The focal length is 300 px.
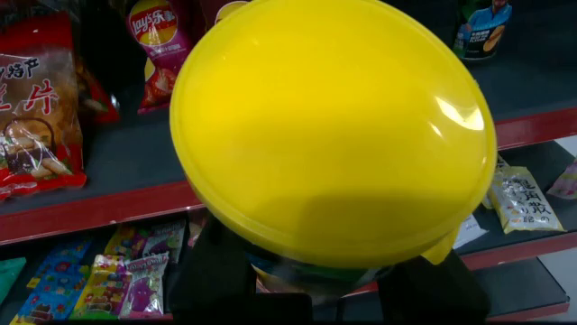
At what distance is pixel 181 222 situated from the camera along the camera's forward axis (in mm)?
808

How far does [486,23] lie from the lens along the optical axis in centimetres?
40.4

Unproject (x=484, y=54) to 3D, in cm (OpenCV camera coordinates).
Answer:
(28.9, -16.6, 43.3)

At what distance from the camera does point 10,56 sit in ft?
1.312

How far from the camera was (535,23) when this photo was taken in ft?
1.722

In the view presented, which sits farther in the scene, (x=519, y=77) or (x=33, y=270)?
(x=33, y=270)

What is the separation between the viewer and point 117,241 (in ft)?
2.565

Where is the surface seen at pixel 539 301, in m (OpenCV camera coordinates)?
(0.797, 0.434, 0.934)

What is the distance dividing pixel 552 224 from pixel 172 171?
33.10 inches

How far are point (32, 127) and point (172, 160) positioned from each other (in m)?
0.185

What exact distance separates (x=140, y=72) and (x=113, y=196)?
11.89 inches

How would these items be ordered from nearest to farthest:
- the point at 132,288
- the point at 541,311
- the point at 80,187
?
the point at 80,187
the point at 132,288
the point at 541,311

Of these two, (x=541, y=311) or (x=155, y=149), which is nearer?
(x=155, y=149)

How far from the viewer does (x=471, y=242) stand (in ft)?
2.245

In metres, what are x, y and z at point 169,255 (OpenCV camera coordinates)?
(-0.301, 0.220, 0.715)

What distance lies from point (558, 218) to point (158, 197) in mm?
891

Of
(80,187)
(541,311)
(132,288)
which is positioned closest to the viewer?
(80,187)

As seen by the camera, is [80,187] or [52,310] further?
[52,310]

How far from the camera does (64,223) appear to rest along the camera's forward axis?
0.360 m

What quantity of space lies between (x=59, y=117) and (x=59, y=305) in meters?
0.557

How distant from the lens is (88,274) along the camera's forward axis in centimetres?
72.8

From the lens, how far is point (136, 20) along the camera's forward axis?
1.407 ft

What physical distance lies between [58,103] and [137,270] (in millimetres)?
454
